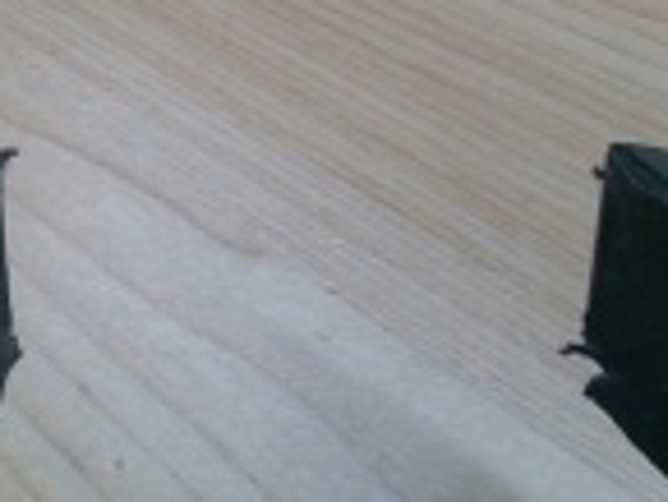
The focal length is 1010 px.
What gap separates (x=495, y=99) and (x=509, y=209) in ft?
0.073

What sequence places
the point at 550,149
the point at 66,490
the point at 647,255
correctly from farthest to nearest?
1. the point at 550,149
2. the point at 66,490
3. the point at 647,255

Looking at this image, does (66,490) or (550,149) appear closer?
(66,490)

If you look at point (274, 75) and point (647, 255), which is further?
point (274, 75)

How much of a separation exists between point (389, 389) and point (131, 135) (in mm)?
63

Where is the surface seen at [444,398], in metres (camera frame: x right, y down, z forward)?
(0.015, 0.021, 0.151)

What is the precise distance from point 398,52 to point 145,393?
77mm

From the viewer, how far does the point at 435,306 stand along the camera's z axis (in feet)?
0.517

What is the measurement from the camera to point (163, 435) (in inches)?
5.80

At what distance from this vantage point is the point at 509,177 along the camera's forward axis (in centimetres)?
16.9

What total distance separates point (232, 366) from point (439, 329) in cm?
3.2

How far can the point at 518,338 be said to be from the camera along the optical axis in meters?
0.155

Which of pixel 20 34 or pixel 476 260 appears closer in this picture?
pixel 476 260

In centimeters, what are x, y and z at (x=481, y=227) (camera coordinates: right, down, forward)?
(2.3, -0.4, 16.4)

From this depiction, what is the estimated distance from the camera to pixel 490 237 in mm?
164

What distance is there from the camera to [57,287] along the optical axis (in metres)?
0.159

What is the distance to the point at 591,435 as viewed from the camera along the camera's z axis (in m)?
0.148

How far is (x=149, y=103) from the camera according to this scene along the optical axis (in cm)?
17.7

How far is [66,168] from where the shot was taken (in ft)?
0.559

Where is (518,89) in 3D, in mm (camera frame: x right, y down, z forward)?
(32, -28, 178)

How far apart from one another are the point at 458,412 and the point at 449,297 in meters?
0.018

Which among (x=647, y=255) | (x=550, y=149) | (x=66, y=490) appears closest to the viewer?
(x=647, y=255)

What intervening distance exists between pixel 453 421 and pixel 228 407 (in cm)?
3.2
